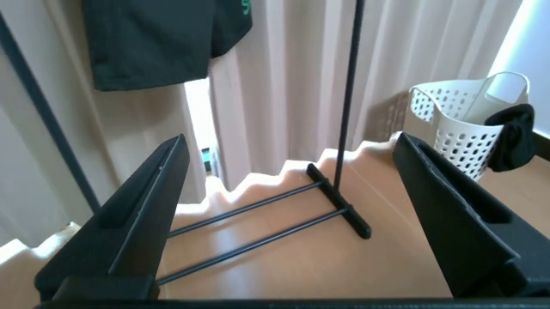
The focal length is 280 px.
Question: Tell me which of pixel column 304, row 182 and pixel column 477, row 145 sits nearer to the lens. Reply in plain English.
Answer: Pixel column 477, row 145 is closest.

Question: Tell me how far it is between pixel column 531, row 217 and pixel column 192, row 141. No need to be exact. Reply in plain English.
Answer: Straight line: 122 centimetres.

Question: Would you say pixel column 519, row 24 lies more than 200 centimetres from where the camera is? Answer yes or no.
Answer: no

